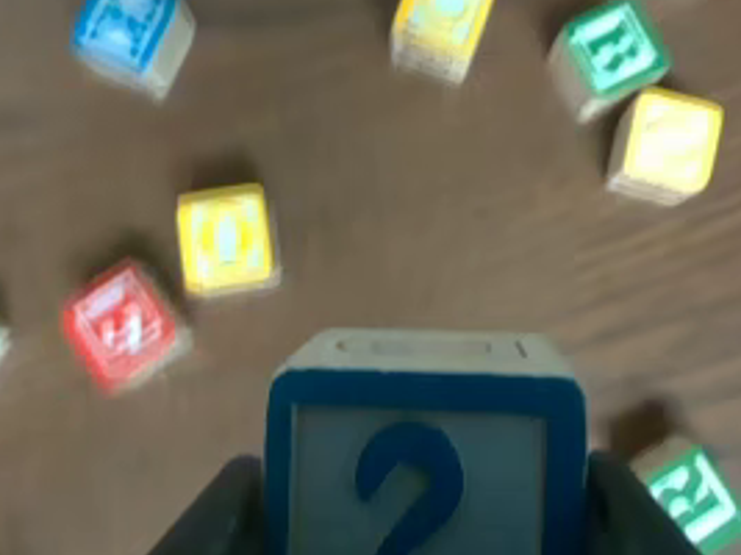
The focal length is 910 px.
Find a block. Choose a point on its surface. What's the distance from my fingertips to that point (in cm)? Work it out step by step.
Where the fingertips would meet: at (394, 510), depth ≈ 9.5 cm
Block: at (426, 420), depth ≈ 8.1 cm
Ahead = object depth - fingertip depth = 8.1 - 9.5 = -1.4 cm
Right of the fingertips ≈ 0.3 cm
Down from the fingertips ≈ -1.3 cm
Straight-line distance = sqrt(ahead^2 + right^2 + down^2) = sqrt((-1.4)^2 + 0.3^2 + (-1.3)^2) = 1.9 cm
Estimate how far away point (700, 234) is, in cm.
33.7
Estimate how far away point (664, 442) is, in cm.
31.5
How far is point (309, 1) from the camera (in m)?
0.351
